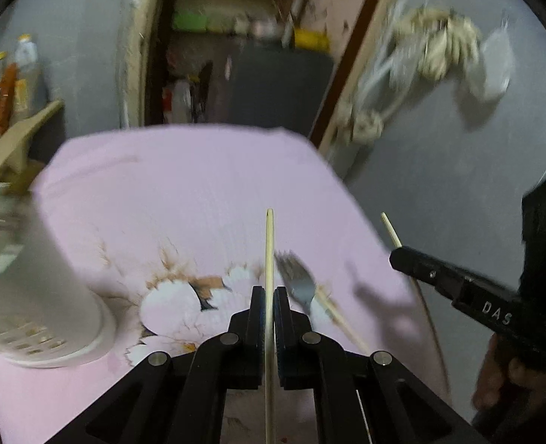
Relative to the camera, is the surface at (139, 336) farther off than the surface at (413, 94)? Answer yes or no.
No

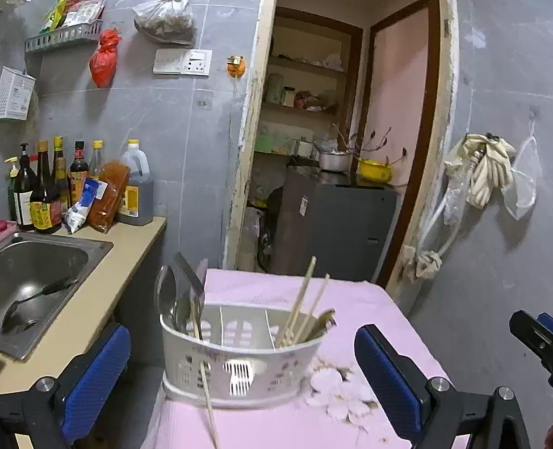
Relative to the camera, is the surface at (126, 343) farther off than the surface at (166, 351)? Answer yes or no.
No

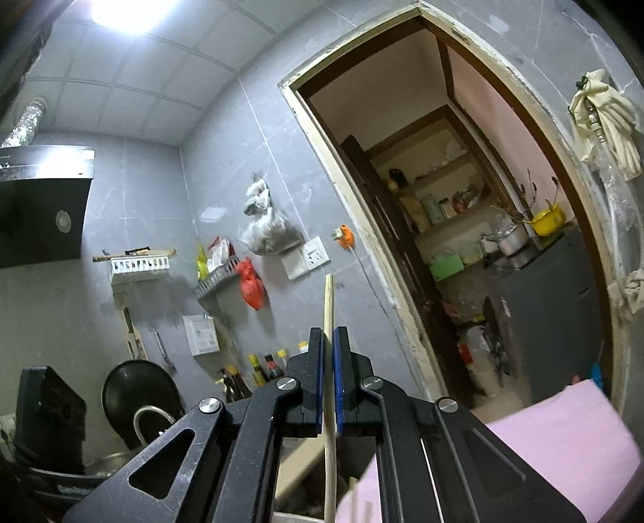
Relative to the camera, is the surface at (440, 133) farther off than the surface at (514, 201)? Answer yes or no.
Yes

